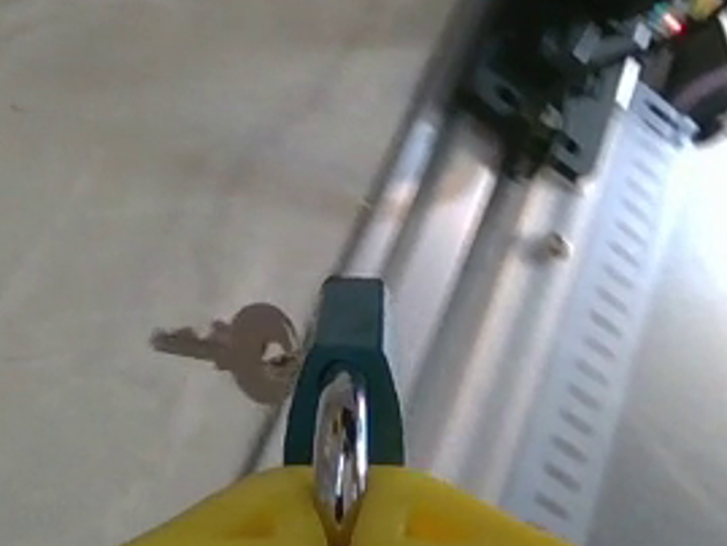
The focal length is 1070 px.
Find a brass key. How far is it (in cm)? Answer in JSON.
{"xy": [244, 350], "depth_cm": 34.3}
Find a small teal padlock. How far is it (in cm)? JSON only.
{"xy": [347, 366], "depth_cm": 9.9}
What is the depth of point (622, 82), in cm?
47.1
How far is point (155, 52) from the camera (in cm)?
35.8
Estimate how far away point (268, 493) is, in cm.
8.5
